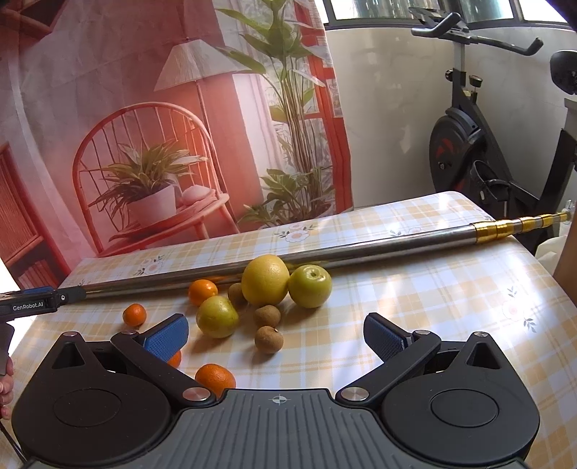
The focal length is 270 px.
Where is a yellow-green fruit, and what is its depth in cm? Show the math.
Position in the image: (216, 316)
Endpoints: (205, 300), (228, 336)
Span in the image = √((228 - 205)² + (336 - 300)²) = 43 px
True span ≈ 4.6 cm
Depth = focal length × true span / span in the image = 270 × 4.6 / 43 = 28.9 cm
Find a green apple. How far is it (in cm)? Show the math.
Position in the image: (310, 286)
Endpoints: (294, 270), (325, 301)
Span in the image = √((325 - 294)² + (301 - 270)²) = 44 px
True span ≈ 4.6 cm
Depth = focal length × true span / span in the image = 270 × 4.6 / 44 = 28.2 cm
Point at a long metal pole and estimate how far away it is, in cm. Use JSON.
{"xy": [361, 251], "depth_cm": 31.9}
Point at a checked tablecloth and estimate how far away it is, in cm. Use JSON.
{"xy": [415, 310], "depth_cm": 25.0}
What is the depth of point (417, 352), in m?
0.071
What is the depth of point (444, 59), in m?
0.884
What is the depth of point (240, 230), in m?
0.858
